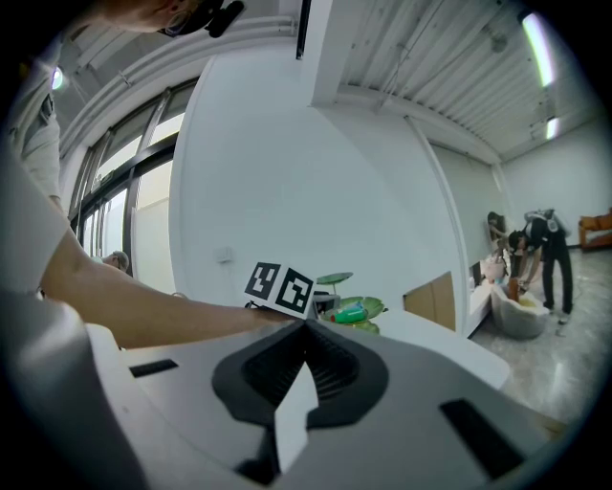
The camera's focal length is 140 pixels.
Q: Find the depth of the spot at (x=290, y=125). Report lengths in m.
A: about 0.917 meters
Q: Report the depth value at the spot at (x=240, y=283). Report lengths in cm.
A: about 77.1 centimeters
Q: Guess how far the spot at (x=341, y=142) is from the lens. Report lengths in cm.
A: about 96.0 centimeters
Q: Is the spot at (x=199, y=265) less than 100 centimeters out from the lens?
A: yes
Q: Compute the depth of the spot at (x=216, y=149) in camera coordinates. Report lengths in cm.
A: about 82.5 centimeters
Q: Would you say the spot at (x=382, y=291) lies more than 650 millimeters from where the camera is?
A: yes
